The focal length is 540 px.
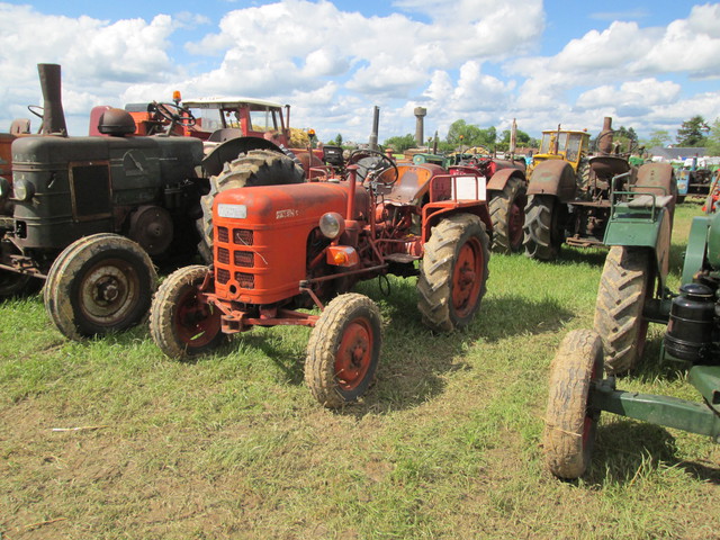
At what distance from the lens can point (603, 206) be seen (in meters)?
7.48

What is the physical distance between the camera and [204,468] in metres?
2.91

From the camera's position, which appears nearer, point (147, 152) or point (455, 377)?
point (455, 377)

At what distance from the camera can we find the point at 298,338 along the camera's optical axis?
4.66 m

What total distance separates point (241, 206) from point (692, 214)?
1609 cm

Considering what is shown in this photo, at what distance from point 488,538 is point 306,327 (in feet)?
9.37

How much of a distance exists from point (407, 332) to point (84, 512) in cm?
301

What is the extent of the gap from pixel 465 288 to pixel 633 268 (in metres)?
1.83

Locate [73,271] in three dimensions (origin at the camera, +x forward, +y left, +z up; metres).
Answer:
(4.31, 2.28, -0.01)

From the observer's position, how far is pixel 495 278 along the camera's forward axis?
23.1 ft

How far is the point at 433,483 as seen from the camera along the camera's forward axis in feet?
9.16

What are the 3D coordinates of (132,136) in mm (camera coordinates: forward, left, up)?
(6109, 2572, 1505)

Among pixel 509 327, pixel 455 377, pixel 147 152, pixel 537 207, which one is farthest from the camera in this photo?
pixel 537 207

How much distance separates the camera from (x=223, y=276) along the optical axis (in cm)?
379

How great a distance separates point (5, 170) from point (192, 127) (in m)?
3.46

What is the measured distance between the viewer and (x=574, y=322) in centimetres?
532

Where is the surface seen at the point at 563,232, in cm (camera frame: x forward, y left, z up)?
(828, -311, 58)

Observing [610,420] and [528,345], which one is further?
[528,345]

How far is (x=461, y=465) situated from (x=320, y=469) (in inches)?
30.0

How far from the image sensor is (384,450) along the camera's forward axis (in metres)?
3.08

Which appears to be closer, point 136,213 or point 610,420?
point 610,420

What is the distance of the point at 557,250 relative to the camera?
829 centimetres

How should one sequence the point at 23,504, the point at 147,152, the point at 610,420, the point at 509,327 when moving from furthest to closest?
the point at 147,152
the point at 509,327
the point at 610,420
the point at 23,504
